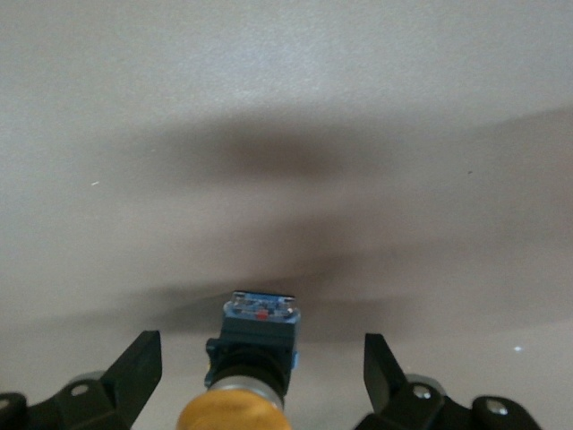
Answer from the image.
how far is the yellow button at (235, 415) off the gripper centerline, left or right? 0.006 metres to the left
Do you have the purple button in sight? No
